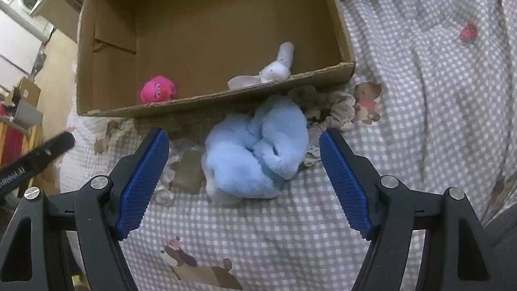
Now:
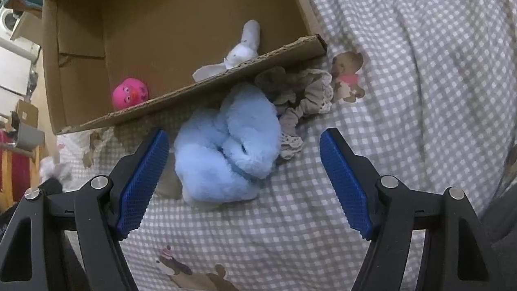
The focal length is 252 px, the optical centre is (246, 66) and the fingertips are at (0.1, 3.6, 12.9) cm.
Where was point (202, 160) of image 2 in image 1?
[235, 157]
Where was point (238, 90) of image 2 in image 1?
[276, 99]
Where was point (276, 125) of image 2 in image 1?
[305, 134]
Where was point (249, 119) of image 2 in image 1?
[284, 125]
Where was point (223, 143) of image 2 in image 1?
[255, 144]
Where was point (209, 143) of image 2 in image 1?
[241, 143]
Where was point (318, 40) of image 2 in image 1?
[353, 67]
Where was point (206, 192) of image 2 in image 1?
[235, 185]
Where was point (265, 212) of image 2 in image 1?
[281, 211]
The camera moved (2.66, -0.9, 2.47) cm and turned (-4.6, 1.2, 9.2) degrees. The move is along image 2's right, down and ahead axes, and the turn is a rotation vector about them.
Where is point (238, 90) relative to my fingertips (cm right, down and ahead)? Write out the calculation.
In image 1: (276, 99)
Lens distortion: small
With the camera's turn undone = (276, 99) rotated by (4.6, -1.2, -9.2) degrees = (274, 74)
Parallax in x = 274 - 238 = 36 px
Pixels from centre = 274 - 246 = 28 px
Depth = (focal length * move right - pixels from centre * move ahead) / parallax = (252 * 2.66 - 28 * 2.47) / 36 = (670.32 - 69.16) / 36 = 601.16 / 36 = 16.7 cm
Right of the camera = (x - centre x) * depth / focal length = (238 - 246) * 16.7 / 252 = -0.5 cm
Down from the camera = (y - centre y) * depth / focal length = (90 - 66) * 16.7 / 252 = 1.6 cm
Offset = (right, down, depth) - fingertips = (-0.5, 1.6, 16.7) - (0.1, 3.6, 12.9) = (-0.6, -2.0, 3.8) cm
Between the fingers? no
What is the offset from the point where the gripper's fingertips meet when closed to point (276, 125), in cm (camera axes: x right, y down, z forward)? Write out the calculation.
In image 1: (305, 134)
Lens distortion: too large to triangulate
Depth ~ 15.3 cm
Right of the camera = (x - centre x) * depth / focal length = (276 - 246) * 15.3 / 252 = 1.8 cm
Down from the camera = (y - centre y) * depth / focal length = (125 - 66) * 15.3 / 252 = 3.6 cm
Offset = (right, down, depth) - fingertips = (1.8, 3.6, 15.3) - (0.1, 3.6, 12.9) = (1.7, 0.0, 2.4) cm
Between the fingers? no
